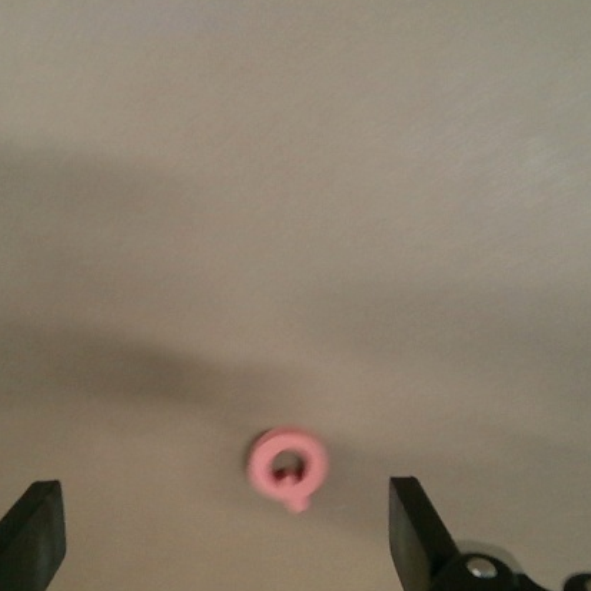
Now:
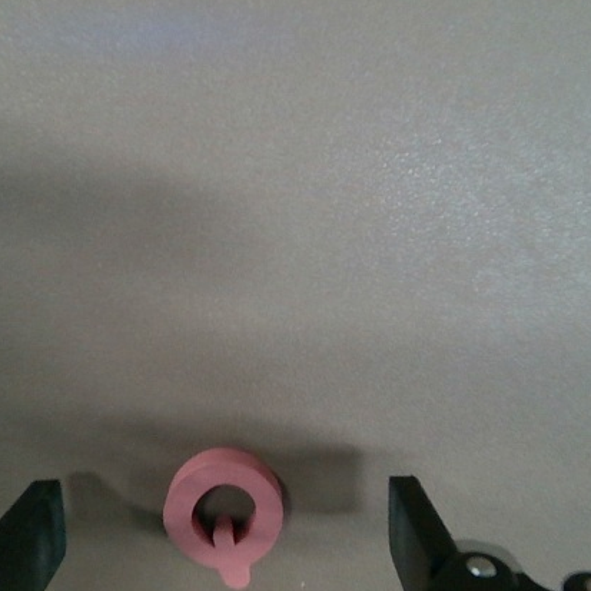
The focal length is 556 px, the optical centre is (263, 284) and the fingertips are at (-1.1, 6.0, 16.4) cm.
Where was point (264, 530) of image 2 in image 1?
[315, 473]
